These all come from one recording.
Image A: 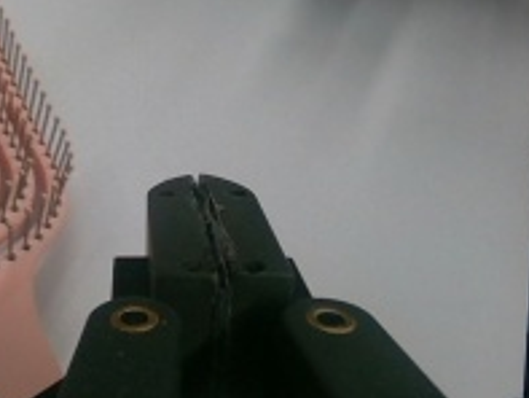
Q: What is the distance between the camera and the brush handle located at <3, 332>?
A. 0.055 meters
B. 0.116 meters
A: B. 0.116 meters
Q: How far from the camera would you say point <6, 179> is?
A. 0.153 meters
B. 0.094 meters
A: A. 0.153 meters
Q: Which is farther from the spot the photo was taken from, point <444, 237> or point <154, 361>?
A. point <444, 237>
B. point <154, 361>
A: A. point <444, 237>
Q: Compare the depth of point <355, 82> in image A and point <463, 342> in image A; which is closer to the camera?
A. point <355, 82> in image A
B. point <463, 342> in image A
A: B. point <463, 342> in image A
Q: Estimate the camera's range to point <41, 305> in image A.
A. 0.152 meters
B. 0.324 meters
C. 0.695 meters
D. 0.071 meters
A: A. 0.152 meters
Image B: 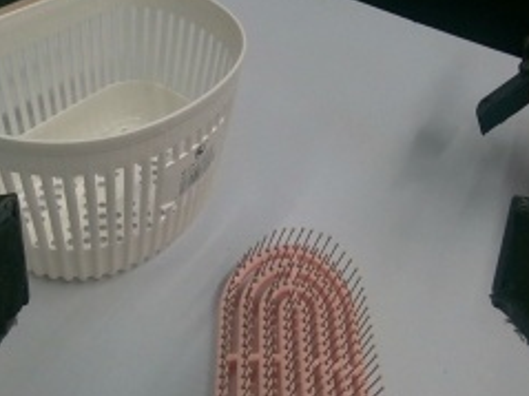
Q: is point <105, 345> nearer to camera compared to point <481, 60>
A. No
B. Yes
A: B. Yes
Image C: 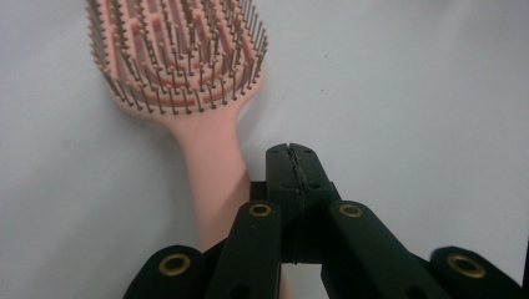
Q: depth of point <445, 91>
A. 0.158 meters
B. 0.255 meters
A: A. 0.158 meters
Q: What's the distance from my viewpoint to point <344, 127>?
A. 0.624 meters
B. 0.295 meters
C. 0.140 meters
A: C. 0.140 meters
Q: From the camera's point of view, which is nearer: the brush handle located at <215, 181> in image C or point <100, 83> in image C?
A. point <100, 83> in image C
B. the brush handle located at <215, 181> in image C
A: B. the brush handle located at <215, 181> in image C
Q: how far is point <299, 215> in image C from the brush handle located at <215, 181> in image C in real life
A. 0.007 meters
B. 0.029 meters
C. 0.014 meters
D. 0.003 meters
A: B. 0.029 meters
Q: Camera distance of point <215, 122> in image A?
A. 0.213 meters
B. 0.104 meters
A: A. 0.213 meters
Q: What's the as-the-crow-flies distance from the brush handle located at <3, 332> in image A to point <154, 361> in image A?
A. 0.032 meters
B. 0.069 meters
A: B. 0.069 meters
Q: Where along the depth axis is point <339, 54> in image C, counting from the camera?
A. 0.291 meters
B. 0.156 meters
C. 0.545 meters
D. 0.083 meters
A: B. 0.156 meters
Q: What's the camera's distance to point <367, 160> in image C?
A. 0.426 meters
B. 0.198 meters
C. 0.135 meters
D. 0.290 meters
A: C. 0.135 meters
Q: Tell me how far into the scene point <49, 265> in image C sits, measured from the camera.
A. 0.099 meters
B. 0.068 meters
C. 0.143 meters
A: A. 0.099 meters
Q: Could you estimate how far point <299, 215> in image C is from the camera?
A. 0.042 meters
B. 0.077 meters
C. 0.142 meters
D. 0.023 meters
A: B. 0.077 meters
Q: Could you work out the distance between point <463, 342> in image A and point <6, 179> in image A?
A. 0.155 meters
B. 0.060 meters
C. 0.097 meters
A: A. 0.155 meters
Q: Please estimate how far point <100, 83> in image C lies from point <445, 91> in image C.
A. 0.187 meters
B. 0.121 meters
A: A. 0.187 meters
